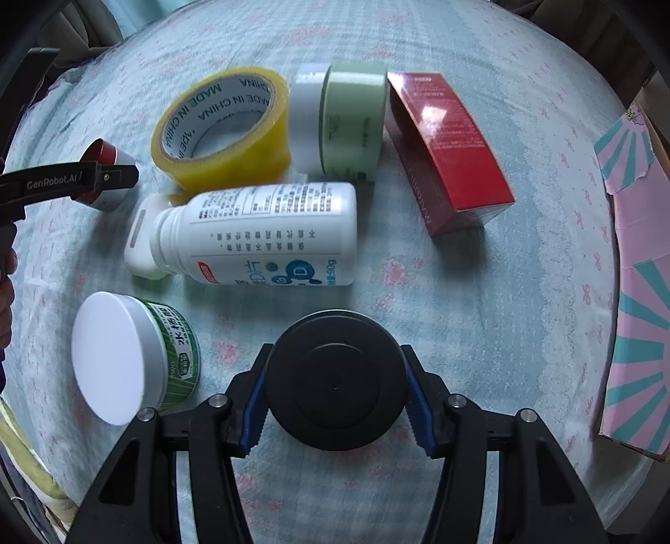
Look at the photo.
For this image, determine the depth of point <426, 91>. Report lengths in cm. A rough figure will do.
11

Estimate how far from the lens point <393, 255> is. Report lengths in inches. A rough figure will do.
5

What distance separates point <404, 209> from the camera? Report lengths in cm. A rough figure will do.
14

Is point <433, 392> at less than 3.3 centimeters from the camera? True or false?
False

